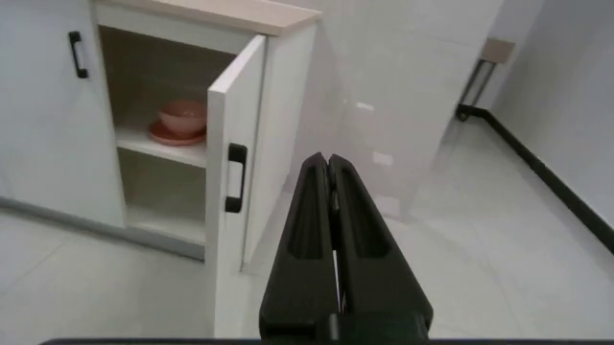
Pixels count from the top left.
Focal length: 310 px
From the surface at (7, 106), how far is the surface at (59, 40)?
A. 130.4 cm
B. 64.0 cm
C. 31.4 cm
C

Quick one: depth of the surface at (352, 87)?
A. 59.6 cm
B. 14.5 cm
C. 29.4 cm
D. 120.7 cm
D

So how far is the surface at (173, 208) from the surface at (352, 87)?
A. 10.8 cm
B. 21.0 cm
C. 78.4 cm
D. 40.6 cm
C

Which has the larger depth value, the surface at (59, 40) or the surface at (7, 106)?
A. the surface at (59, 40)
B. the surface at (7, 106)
B

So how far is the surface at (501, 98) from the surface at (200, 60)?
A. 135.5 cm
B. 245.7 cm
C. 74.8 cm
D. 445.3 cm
B

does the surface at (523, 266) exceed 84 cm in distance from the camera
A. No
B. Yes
B

